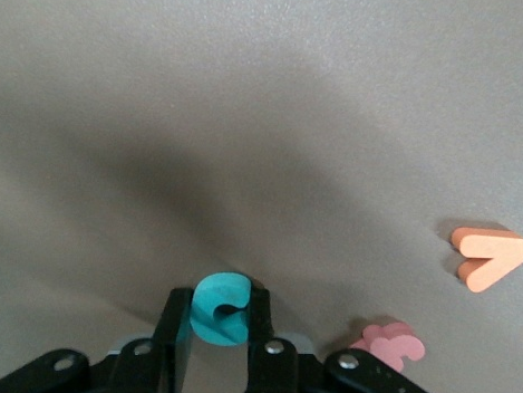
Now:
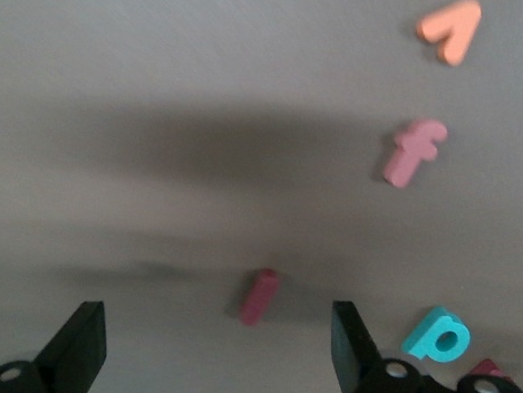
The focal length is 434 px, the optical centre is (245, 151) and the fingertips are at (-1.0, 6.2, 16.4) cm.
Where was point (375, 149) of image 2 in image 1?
[340, 325]
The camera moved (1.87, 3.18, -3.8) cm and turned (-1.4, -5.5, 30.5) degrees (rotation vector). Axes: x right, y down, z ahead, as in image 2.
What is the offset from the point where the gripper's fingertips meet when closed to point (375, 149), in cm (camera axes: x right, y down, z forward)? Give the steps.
In image 1: (340, 325)
Lens distortion: small
Without the rotation = (340, 325) rotated by (1.4, 5.5, -30.5) degrees = (457, 234)
Disparity in y = 234 - 149 = 85 px
Pixels from centre = 234 - 151 = 83 px
Depth = (focal length * move down - pixels from centre * move ahead) / disparity = (434 * 3.18 - 83 * (-3.8)) / 85 = (1380.12 - (-315.4)) / 85 = 1695.52 / 85 = 19.9 cm
Right of the camera = (x - centre x) * depth / focal length = (375 - 245) * 19.9 / 434 = 6.0 cm
Down from the camera = (y - centre y) * depth / focal length = (149 - 151) * 19.9 / 434 = -0.1 cm
Offset = (right, down, depth) - fingertips = (6.0, -0.1, 19.9) - (-1.0, 6.2, 16.4) = (7.0, -6.3, 3.5) cm
Between the fingers? no
